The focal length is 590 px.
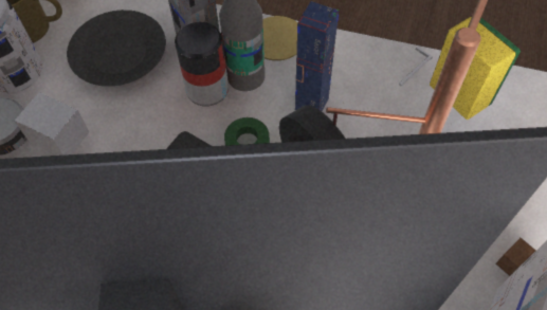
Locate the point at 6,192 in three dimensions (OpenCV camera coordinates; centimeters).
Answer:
(-15.1, 2.1, 32.7)

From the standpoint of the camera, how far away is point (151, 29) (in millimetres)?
955

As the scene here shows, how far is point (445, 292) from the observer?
0.546 meters

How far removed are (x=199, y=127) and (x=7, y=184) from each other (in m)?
0.558

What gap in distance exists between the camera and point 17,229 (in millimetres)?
371

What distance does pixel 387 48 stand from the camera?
94.5cm

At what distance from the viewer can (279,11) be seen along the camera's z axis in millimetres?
2165

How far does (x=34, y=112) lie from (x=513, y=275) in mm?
659

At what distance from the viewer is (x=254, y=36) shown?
0.806 m

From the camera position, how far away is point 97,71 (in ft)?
3.025

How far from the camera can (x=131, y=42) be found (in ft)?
3.128

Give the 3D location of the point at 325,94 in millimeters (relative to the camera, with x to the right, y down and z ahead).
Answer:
(76, -88, 857)

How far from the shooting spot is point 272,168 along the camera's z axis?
0.322 m

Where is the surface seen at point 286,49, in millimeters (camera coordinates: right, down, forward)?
(20, -171, 942)
